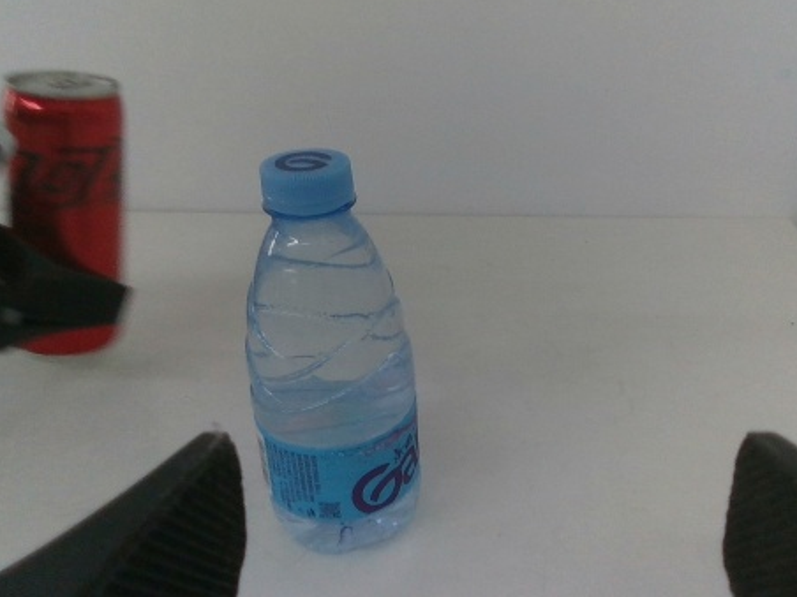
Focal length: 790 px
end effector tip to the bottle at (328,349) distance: 6.8 in
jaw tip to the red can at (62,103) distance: 14.2 in
